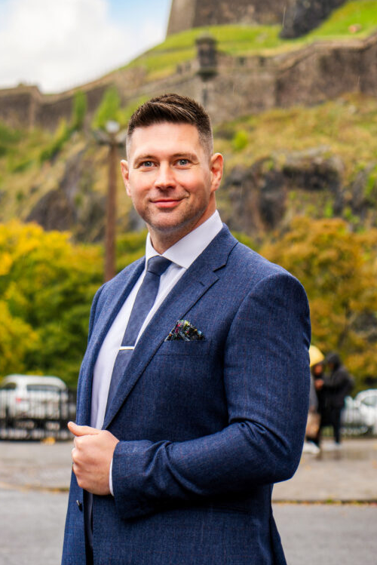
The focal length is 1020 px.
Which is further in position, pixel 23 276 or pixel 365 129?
pixel 365 129

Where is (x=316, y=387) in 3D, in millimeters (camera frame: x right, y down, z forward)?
(2258, 1852, 18100)

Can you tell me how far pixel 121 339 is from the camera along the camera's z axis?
2558 mm

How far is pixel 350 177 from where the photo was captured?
66651mm

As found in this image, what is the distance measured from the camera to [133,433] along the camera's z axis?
2385mm

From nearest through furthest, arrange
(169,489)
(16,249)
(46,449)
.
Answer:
(169,489)
(46,449)
(16,249)

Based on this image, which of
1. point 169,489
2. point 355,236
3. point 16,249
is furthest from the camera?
point 16,249

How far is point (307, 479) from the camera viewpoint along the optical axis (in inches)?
525

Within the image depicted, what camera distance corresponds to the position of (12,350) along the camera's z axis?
148ft

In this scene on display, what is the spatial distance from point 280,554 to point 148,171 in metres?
0.99

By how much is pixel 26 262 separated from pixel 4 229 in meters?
4.98

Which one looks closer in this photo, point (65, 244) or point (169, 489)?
point (169, 489)

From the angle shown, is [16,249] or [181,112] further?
[16,249]

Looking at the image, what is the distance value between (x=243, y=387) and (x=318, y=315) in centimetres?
3741

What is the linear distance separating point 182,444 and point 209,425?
0.30 ft

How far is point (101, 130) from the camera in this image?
20.3 meters

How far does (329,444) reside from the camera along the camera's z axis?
20348 mm

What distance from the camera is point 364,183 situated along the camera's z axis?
64973 mm

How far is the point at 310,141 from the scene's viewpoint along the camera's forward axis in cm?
7174

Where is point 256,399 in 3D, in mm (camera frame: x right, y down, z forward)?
(153, 262, 2292)

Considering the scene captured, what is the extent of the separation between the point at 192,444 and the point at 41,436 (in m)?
20.4

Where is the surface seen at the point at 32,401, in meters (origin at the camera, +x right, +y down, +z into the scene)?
(-3.60, 2.74, 23.49)

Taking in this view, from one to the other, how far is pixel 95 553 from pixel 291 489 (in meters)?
10.2
